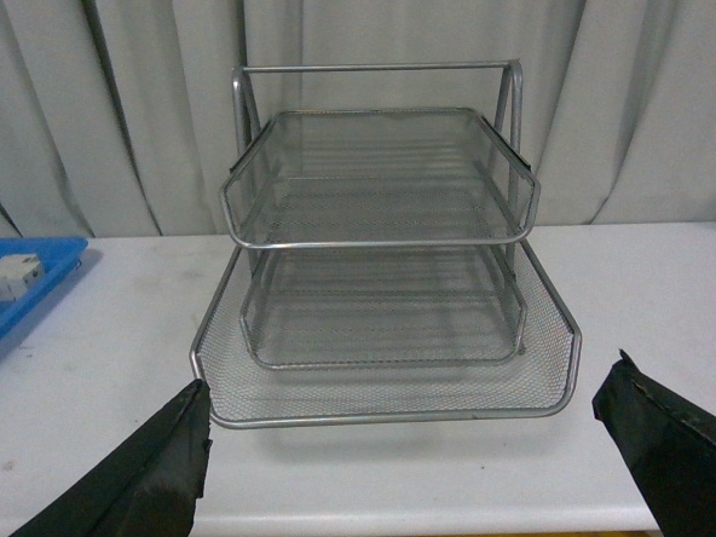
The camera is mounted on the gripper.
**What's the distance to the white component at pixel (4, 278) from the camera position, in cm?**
57.4 centimetres.

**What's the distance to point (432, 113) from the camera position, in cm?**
61.2 centimetres.

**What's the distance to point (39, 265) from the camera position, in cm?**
61.0 centimetres.

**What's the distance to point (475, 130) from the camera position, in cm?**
62.0 centimetres.

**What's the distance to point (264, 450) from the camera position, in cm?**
39.8 centimetres.

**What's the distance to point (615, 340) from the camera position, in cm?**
51.3 centimetres.

